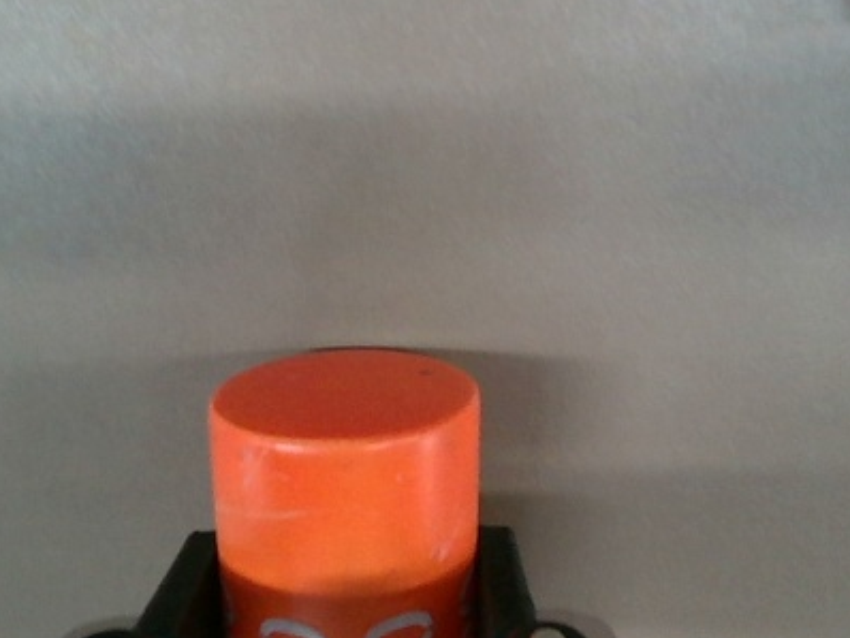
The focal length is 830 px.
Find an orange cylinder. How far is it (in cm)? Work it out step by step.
Position in the image: (349, 532)
Edges: (219, 557), (476, 555)
Apparent span = √((476 − 219)² + (557 − 555)²) = 257 px
Real span ≈ 4.2 cm
Distance = focal length × real span / apparent span = 830 × 4.2 / 257 = 13.6 cm
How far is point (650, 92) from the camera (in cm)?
14.9
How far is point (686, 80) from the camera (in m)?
0.148
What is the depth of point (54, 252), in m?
0.164
